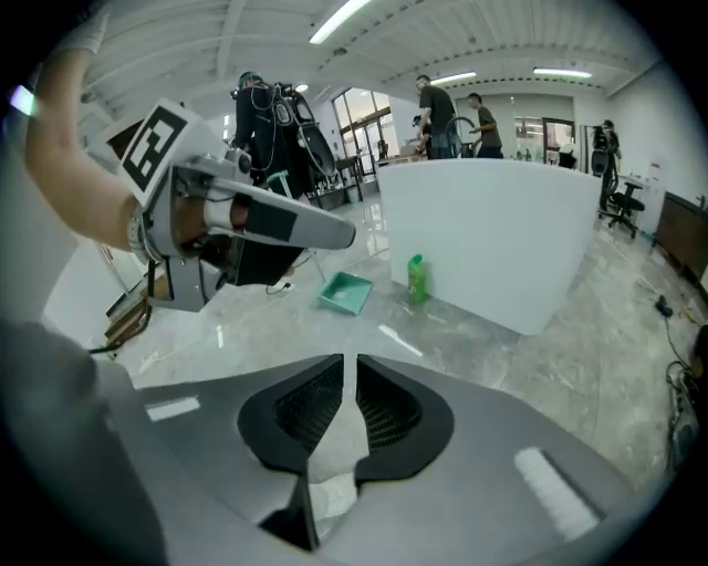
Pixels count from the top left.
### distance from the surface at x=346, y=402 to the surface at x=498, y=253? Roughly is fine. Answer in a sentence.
I'd say 66 cm.

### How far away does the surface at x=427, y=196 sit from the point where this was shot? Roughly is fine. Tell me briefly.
Approximately 52 cm.

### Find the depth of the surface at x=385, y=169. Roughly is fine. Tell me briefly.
58 cm from the camera.

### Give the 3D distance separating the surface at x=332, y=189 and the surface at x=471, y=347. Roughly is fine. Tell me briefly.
Roughly 329 cm.

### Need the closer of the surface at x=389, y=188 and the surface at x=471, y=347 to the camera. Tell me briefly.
The surface at x=471, y=347, it seems.

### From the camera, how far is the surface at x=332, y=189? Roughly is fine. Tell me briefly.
Maybe 298 cm.

